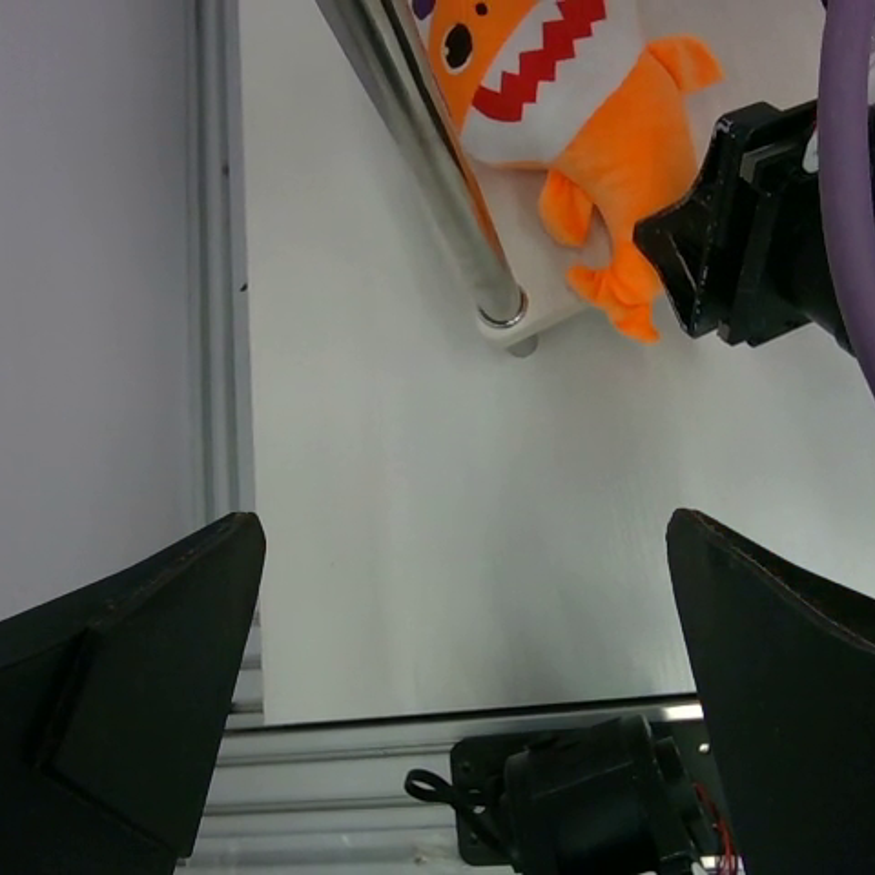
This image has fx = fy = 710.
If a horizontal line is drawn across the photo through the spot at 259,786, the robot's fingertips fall above it.
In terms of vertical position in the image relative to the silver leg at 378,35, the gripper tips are further down.
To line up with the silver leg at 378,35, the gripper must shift left.
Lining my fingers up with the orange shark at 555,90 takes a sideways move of 4.5 centimetres right.
